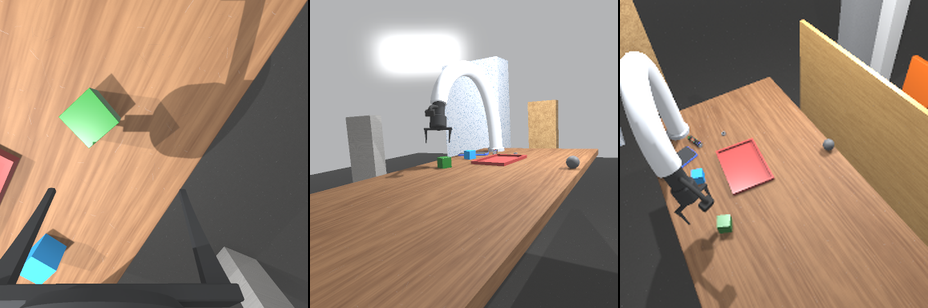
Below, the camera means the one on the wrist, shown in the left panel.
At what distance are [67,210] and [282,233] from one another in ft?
5.053

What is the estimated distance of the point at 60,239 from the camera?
0.770ft

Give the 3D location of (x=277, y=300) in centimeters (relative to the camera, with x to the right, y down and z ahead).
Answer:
(68.6, 83.0, 101.1)

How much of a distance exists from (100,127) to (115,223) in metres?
0.157

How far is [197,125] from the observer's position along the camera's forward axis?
21.1 centimetres

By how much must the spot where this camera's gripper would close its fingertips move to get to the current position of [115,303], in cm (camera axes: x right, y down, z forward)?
(1.6, 1.6, -7.2)

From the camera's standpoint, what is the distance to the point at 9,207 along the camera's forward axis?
0.206 metres

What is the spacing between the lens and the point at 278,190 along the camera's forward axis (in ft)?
3.745

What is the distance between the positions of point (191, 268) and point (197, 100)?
4.701ft

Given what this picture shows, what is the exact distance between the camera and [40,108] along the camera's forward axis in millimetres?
175

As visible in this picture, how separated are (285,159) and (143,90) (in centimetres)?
118.5

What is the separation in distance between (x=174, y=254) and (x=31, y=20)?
1.384 meters

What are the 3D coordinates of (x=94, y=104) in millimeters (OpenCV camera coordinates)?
(-56, -46, 146)

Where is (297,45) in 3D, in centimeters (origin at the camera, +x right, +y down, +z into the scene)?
(68.0, -52.2, 87.3)

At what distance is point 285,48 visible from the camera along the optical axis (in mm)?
868

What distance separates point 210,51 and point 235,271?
4.326 feet

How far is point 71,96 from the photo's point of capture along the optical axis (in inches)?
6.96

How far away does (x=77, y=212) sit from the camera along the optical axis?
8.84 inches

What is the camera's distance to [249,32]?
7.38 inches
